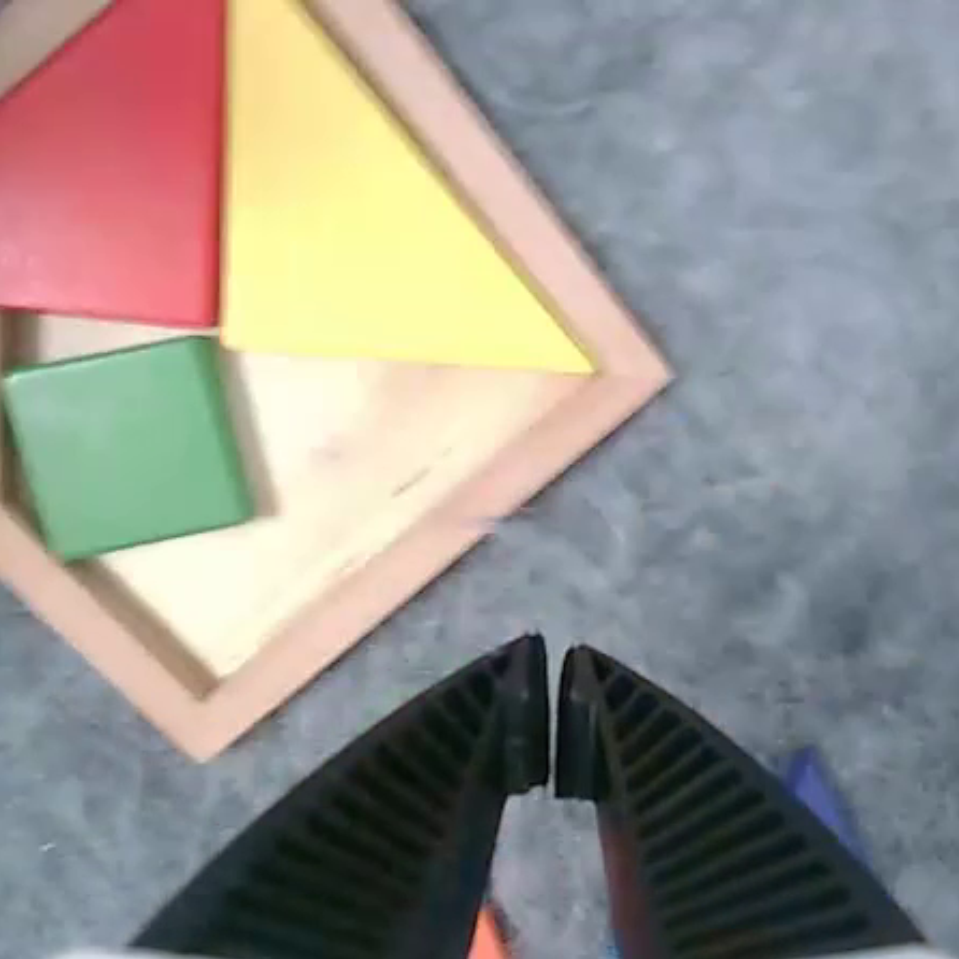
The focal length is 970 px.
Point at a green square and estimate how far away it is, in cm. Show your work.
Position in the image: (127, 446)
Edge pixels: (23, 469), (229, 423)
Size in pixels = √((229 - 23)² + (469 - 423)²) = 211 px
Real size ≈ 3.7 cm
Depth = focal length × real size / size in pixels = 970 × 3.7 / 211 = 17.0 cm
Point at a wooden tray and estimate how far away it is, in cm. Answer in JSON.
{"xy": [390, 467], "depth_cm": 19.4}
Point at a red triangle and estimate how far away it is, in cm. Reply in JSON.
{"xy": [74, 203], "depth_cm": 16.9}
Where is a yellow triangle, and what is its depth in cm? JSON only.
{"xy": [355, 256], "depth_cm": 17.8}
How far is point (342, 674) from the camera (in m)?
0.203
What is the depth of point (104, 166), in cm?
16.9
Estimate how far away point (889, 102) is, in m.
0.197
